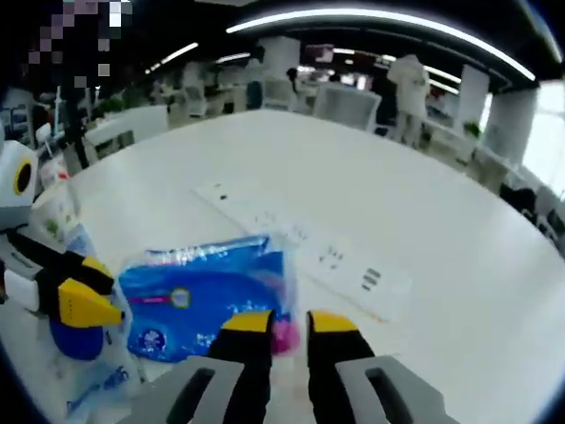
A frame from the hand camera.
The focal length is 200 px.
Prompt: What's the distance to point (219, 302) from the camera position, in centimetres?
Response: It's roughly 13.0 cm from the lens.

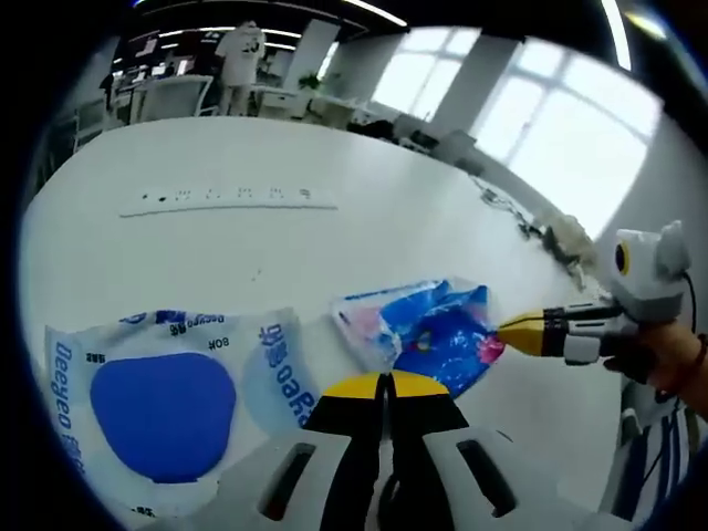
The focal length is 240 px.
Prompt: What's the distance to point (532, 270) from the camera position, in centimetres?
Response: It's roughly 46.3 cm from the lens.

